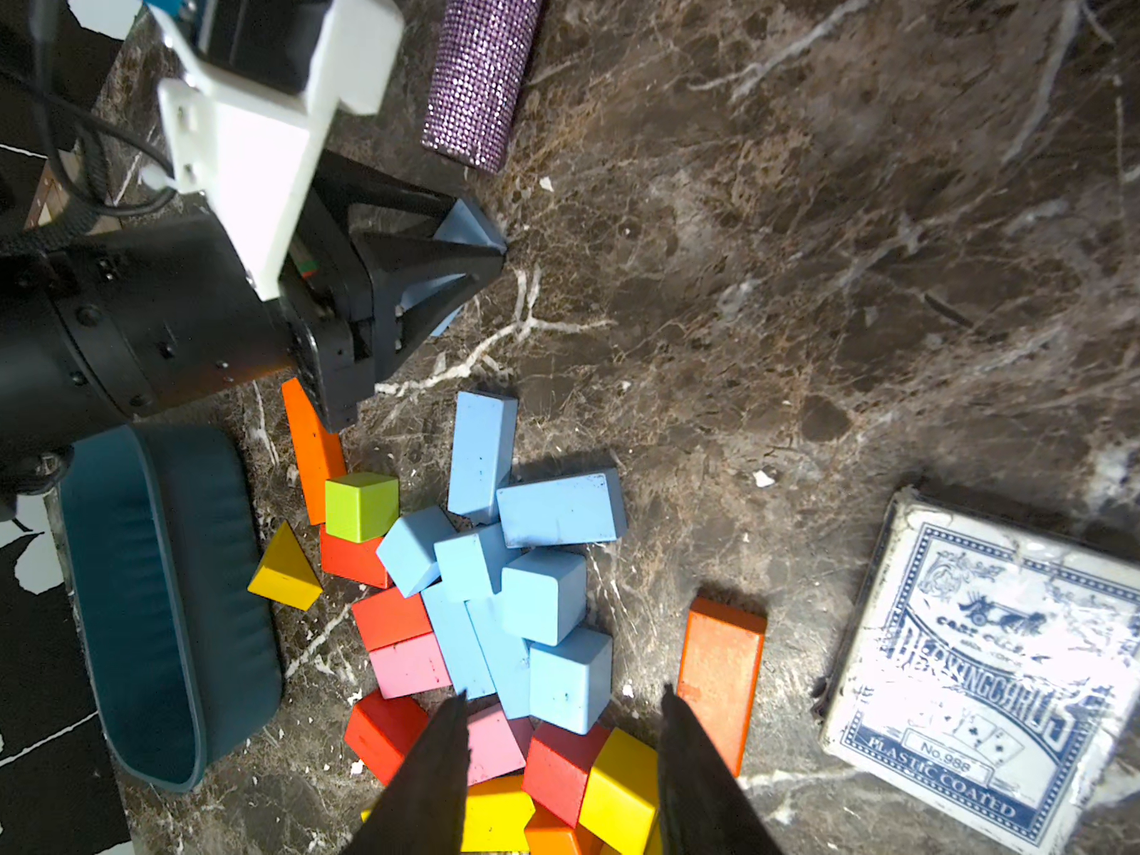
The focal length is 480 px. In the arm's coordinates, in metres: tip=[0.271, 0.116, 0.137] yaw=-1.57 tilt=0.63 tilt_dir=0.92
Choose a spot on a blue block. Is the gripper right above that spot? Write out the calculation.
Blue block: pixel (558, 511)
Where the gripper would land: (710, 541)
Gap right in the picture: about -0.066 m
Gap up in the picture: about 0.007 m
Picture right, in the arm's axes = (cos(yaw), sin(yaw)) = (cos(-1.57), sin(-1.57)) = (0.001, -1.000)
Picture up, in the arm's axes = (-sin(yaw), cos(yaw)) = (1.000, 0.001)
Move = gap right * picture right + gap up * picture up = -0.066 * (0.001, -1.000) + 0.007 * (1.000, 0.001) = (0.007, 0.066) m
New position = tip + move = (0.271, 0.116) + (0.007, 0.066) = (0.278, 0.182) m
Distance to move = sqrt(0.007^2 + 0.066^2) = 0.066 m
Lined up (within 0.02 m)? 0.066 >= 0.02, so no
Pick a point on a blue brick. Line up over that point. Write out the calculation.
Blue brick: pixel (543, 577)
Where the gripper would land: (710, 541)
Gap right in the picture: about -0.064 m
Gap up in the picture: about -0.017 m
Picture right, in the arm's axes = (cos(yaw), sin(yaw)) = (cos(-1.57), sin(-1.57)) = (0.001, -1.000)
Picture up, in the arm's axes = (-sin(yaw), cos(yaw)) = (1.000, 0.001)
Move = gap right * picture right + gap up * picture up = -0.064 * (0.001, -1.000) + (-0.017) * (1.000, 0.001) = (-0.017, 0.064) m
New position = tip + move = (0.271, 0.116) + (-0.017, 0.064) = (0.254, 0.180) m
Distance to move = sqrt((-0.017)^2 + 0.064^2) = 0.066 m
Already lined up (within 0.02 m)? 0.066 >= 0.02, so no
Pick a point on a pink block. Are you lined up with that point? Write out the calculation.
Pink block: pixel (410, 669)
Where the gripper would land: (710, 541)
Gap right in the picture: about -0.164 m
Gap up in the picture: about -0.093 m
Picture right, in the arm's axes = (cos(yaw), sin(yaw)) = (cos(-1.57), sin(-1.57)) = (0.001, -1.000)
Picture up, in the arm's axes = (-sin(yaw), cos(yaw)) = (1.000, 0.001)
Move = gap right * picture right + gap up * picture up = -0.164 * (0.001, -1.000) + (-0.093) * (1.000, 0.001) = (-0.093, 0.164) m
New position = tip + move = (0.271, 0.116) + (-0.093, 0.164) = (0.178, 0.280) m
Distance to move = sqrt((-0.093)^2 + 0.164^2) = 0.189 m
Lined up (within 0.02 m)? 0.189 >= 0.02, so no
